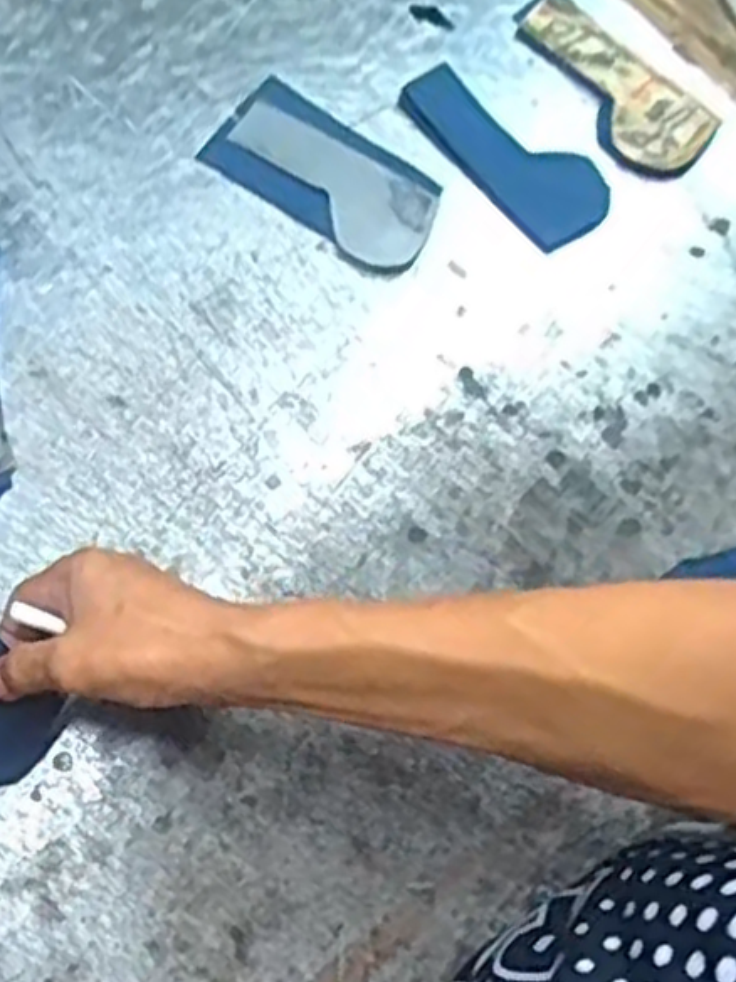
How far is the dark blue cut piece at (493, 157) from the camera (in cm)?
59.9
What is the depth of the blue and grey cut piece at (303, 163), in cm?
59.8
